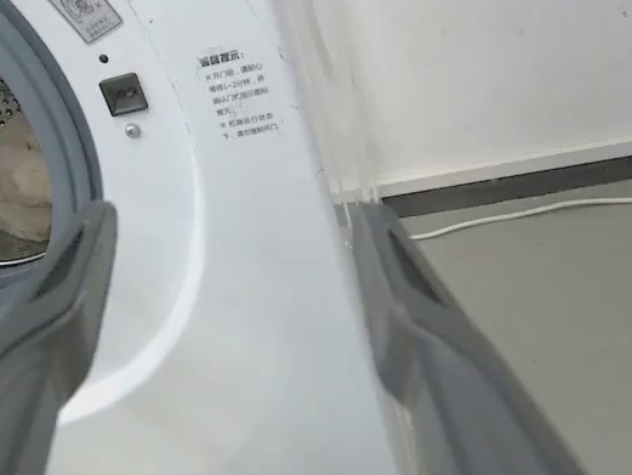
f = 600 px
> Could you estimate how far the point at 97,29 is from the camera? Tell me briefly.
Depth: 29.0 centimetres.
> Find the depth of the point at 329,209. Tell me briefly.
Somewhere near 32.8 centimetres.
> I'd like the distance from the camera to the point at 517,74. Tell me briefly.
The point at 517,74 sits about 83.1 centimetres away.
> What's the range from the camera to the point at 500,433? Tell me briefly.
7.5 centimetres or so.
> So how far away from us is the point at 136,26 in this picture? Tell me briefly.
About 28.8 centimetres from the camera.
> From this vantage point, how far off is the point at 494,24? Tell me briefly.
Looks like 79.2 centimetres.
